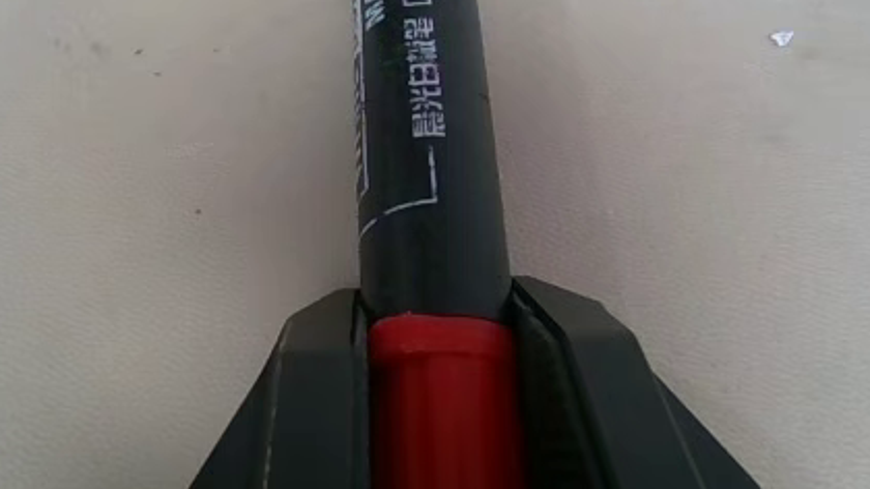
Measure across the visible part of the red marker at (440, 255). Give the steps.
True size ~ 1.6 cm
Edge pixels: (362, 259), (506, 252)
Size in the image = sqrt((506 - 362)**2 + (259 - 252)**2) = 144 px
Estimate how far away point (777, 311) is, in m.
0.10
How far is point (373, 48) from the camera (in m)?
0.10
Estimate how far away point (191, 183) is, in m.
0.12
